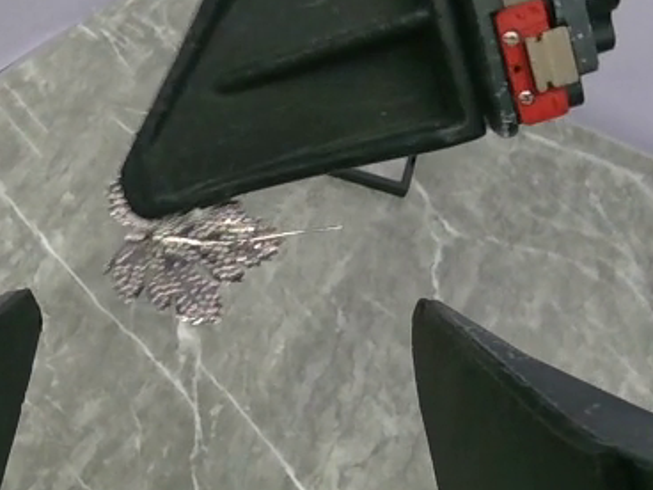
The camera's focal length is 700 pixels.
Estimate the distance between the camera and the spot at x=86, y=450. (in inches)
15.3 inches
Camera-to-spot at x=197, y=226 range? (in inches)
6.1 inches
Estimate the camera's range to the spot at x=176, y=0. (in inches)
25.8 inches
Find the depth of the spot at x=242, y=11. (in inches)
5.4 inches
